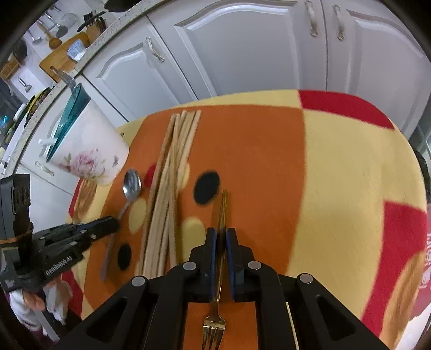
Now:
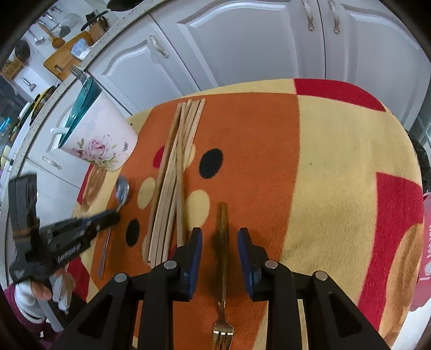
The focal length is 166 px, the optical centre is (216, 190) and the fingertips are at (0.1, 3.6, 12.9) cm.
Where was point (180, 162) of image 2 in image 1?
[173, 184]
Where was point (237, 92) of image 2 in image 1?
[236, 103]
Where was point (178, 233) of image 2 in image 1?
[171, 261]
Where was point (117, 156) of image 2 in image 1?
[107, 171]
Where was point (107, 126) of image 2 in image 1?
[96, 139]
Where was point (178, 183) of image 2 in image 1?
[171, 208]
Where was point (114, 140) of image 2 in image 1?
[103, 155]
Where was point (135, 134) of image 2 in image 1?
[126, 146]
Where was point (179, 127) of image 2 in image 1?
[172, 142]
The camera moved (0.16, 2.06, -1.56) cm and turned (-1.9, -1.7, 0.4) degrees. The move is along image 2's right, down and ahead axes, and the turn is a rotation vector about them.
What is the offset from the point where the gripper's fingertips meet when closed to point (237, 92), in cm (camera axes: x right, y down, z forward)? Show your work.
Same point in image 1: (236, 103)
Lens distortion: too large to triangulate
Depth by eye ≈ 21.0 cm
Right of the camera ≈ 3.0 cm
Down from the camera ≈ -14.4 cm
Offset = (right, down, depth) - fingertips = (3.0, -14.4, 21.0) - (0.1, 3.6, 12.9) = (2.9, -18.0, 8.1) cm
If I closed now, would that point be between the fingertips? no
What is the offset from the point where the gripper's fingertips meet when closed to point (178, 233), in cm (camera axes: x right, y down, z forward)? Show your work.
Same point in image 1: (171, 261)
Lens distortion: too large to triangulate
Depth by eye ≈ 15.1 cm
Right of the camera ≈ -3.6 cm
Down from the camera ≈ 4.0 cm
Offset = (right, down, depth) - fingertips = (-3.6, 4.0, 15.1) - (0.1, 3.6, 12.9) = (-3.7, 0.4, 2.2) cm
If I closed now, would that point be between the fingertips? no
